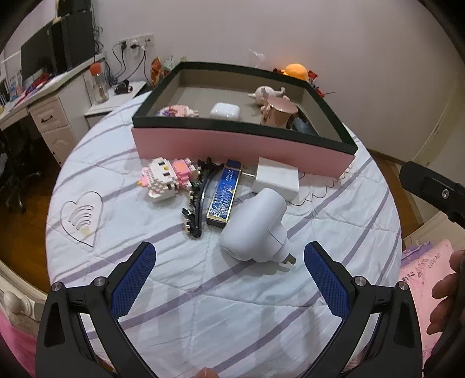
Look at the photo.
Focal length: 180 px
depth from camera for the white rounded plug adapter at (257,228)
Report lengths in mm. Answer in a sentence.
From the viewpoint of this photo, the white rounded plug adapter at (257,228) is 126 millimetres away.
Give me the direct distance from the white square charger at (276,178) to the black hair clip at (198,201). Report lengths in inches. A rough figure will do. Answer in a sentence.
distance from the white square charger at (276,178) to the black hair clip at (198,201) is roughly 3 inches
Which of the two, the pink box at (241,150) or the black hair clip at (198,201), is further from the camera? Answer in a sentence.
As for the pink box at (241,150) and the black hair clip at (198,201), the farther away is the pink box.
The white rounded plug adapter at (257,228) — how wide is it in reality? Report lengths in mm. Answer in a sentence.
The true width of the white rounded plug adapter at (257,228) is 46 millimetres.
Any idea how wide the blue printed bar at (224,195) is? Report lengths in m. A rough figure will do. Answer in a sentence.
The physical width of the blue printed bar at (224,195) comes out to 0.02 metres.
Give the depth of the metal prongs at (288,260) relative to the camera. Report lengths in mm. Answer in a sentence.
The distance between the lens and the metal prongs at (288,260) is 147 millimetres.
